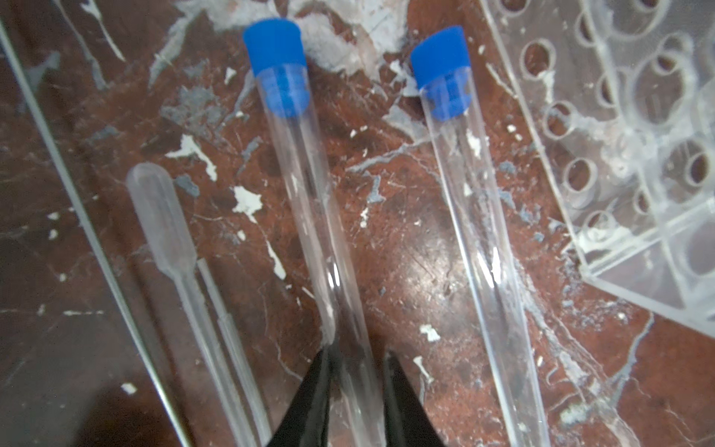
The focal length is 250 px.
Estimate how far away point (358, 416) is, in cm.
10.0
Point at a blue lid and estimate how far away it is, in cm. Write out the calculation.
Position in the image: (272, 38)
Endpoints: (248, 50), (300, 40)
Span in pixels = sqrt((300 - 248)**2 + (50 - 40)**2) = 53 px
Physical span ~ 1.6 cm
Depth = focal length * physical span / span in pixels = 250 * 1.6 / 53 = 7.5 cm
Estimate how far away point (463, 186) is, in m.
0.09
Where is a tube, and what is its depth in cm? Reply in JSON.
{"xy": [440, 56], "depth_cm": 7.0}
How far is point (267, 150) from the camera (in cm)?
8.4
